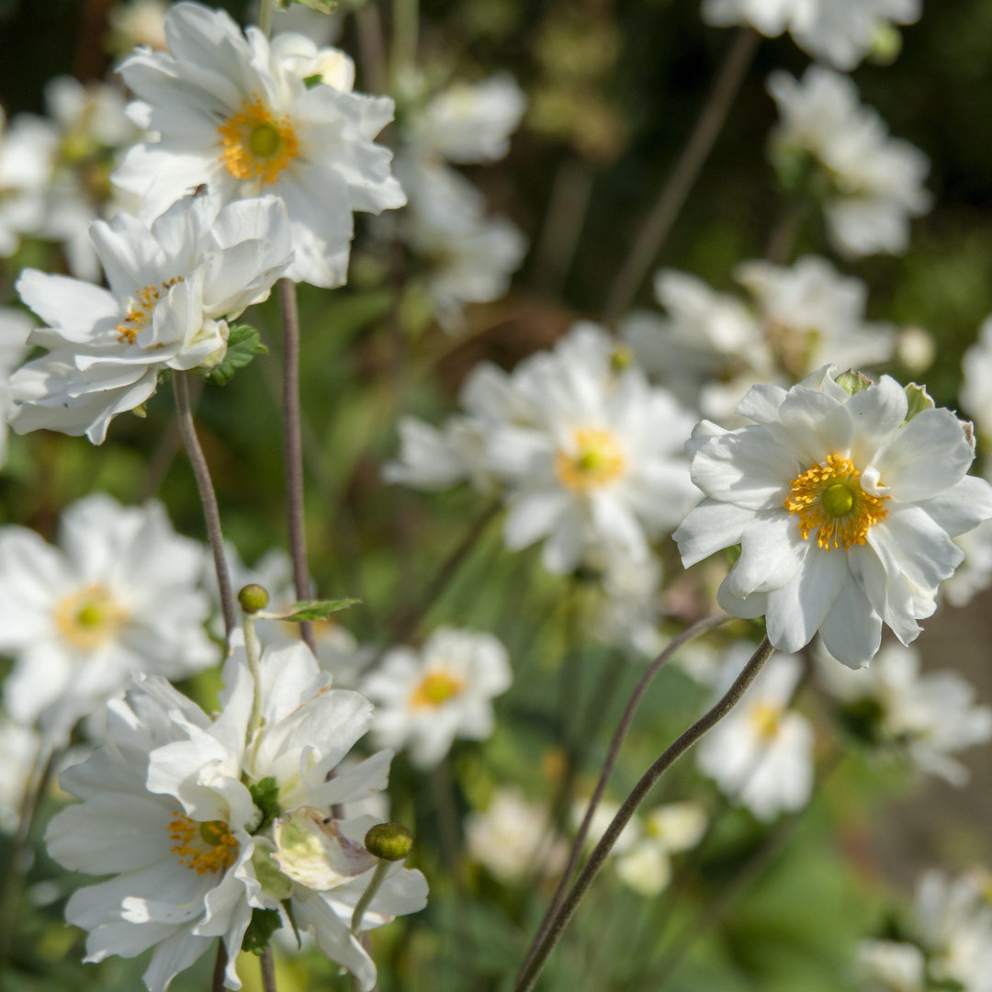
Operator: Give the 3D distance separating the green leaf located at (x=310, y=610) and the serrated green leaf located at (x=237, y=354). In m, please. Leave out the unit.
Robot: 0.065
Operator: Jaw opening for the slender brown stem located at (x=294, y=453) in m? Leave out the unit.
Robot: 0.004
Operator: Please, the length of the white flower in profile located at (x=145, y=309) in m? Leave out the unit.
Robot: 0.077
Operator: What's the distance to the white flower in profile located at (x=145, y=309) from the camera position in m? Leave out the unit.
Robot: 0.384
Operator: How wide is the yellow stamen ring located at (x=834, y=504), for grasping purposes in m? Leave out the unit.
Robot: 0.020
